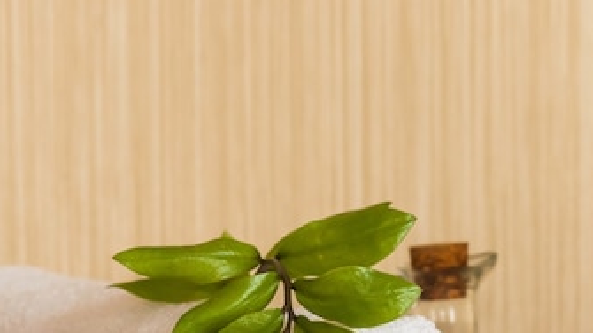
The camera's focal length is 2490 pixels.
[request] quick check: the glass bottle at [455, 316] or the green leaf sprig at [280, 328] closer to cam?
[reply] green leaf sprig
